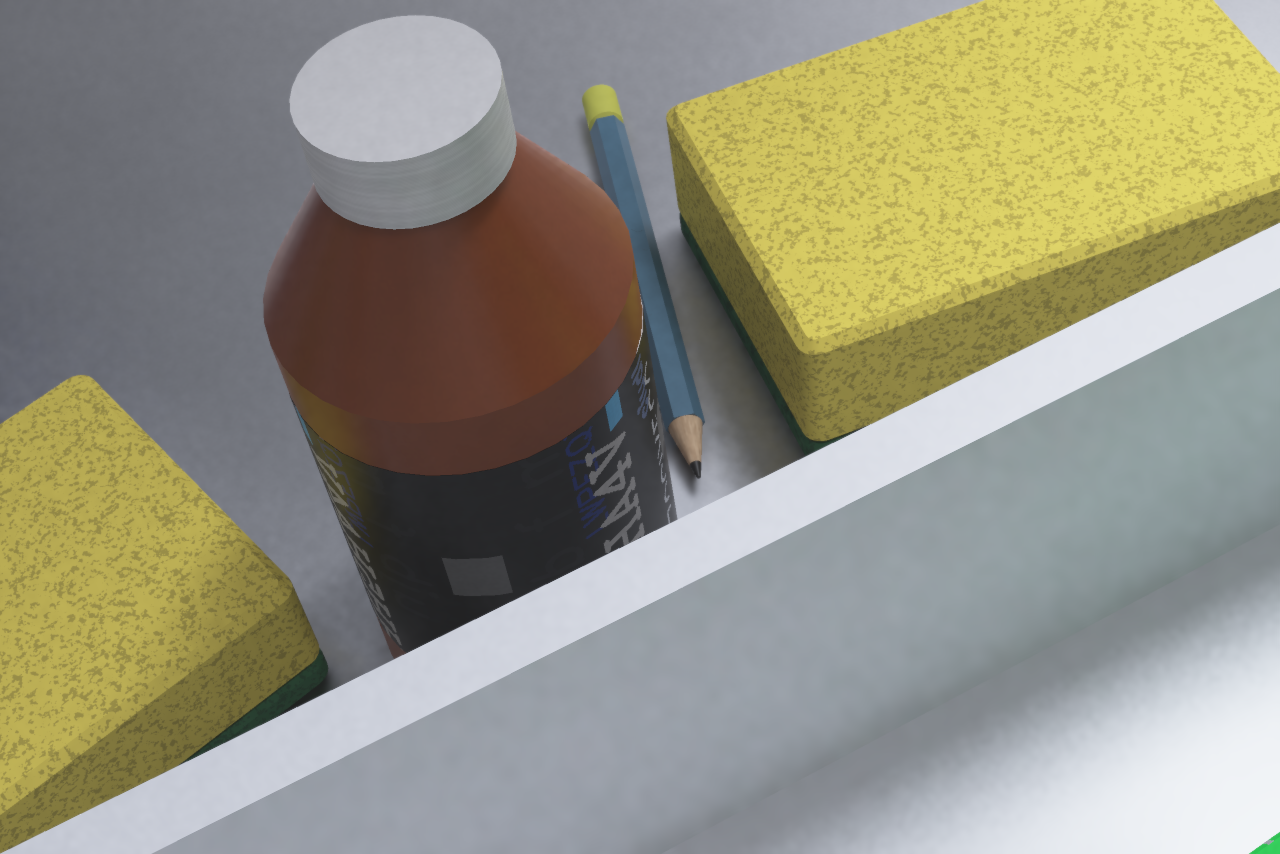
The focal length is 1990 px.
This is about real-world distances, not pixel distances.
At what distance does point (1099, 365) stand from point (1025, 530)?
0.034 m

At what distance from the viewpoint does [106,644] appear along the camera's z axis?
0.344m

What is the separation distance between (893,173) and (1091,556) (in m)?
0.090

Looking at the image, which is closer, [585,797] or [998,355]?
[585,797]

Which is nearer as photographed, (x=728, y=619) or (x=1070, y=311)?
(x=728, y=619)

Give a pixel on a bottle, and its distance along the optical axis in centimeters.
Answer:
(459, 334), 28.6 centimeters

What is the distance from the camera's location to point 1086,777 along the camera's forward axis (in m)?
0.338

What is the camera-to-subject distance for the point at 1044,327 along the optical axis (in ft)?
1.249

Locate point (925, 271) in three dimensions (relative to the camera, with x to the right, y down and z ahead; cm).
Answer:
(5.3, -2.9, 36.9)

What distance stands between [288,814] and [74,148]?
243mm

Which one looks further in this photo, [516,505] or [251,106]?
[251,106]

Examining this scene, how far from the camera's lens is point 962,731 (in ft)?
1.135

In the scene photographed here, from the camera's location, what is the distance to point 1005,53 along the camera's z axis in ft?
1.323

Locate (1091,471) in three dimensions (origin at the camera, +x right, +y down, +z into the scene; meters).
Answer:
(0.072, 0.007, 0.318)

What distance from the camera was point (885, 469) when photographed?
29.3cm

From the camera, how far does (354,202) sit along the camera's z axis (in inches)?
10.89

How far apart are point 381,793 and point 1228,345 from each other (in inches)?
5.77

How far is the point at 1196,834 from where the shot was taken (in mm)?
329
